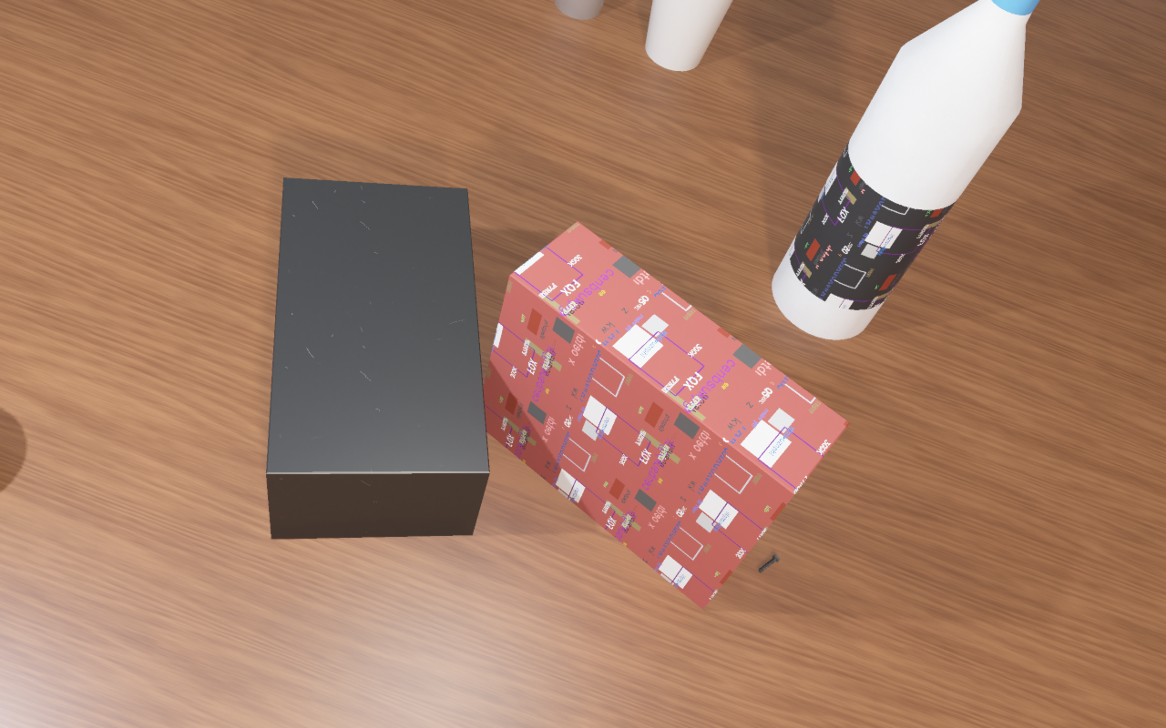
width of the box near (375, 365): 12.6 centimetres
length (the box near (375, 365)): 24.4 centimetres
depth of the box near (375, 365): 63.1 centimetres
